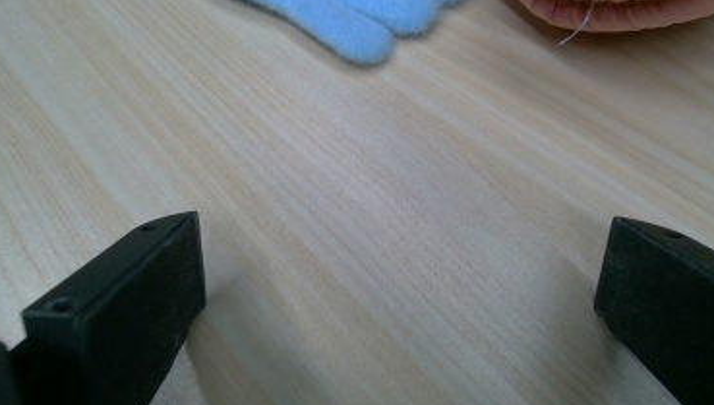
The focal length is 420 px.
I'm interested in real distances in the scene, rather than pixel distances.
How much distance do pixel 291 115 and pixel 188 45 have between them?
0.05m

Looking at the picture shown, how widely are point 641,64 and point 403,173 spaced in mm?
89

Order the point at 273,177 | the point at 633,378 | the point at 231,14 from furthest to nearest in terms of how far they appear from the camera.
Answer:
the point at 231,14
the point at 273,177
the point at 633,378

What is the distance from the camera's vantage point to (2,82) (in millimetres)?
130

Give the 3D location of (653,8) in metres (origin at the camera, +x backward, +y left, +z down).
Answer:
(-0.111, -0.079, -0.052)

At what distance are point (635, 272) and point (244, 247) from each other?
8.4cm

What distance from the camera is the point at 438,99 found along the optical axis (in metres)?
0.13

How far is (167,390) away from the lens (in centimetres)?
9.1

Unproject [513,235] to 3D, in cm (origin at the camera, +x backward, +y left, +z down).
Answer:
(-10.7, -4.0, 0.8)

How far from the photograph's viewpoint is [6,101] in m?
0.13

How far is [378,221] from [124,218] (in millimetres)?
66

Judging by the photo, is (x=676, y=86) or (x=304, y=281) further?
(x=676, y=86)

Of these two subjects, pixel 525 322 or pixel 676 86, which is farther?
pixel 676 86

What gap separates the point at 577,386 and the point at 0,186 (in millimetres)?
153

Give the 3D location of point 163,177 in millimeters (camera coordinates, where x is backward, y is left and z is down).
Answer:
(-115, 53, -7)

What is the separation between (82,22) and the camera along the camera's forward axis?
0.14 meters

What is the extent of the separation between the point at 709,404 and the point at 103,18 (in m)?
0.19

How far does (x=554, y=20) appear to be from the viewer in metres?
0.13

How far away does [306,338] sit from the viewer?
0.315 ft

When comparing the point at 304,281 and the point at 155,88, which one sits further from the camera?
the point at 155,88

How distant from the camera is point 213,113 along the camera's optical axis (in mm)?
124

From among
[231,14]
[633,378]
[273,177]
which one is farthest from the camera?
[231,14]

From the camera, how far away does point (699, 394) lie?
64 mm
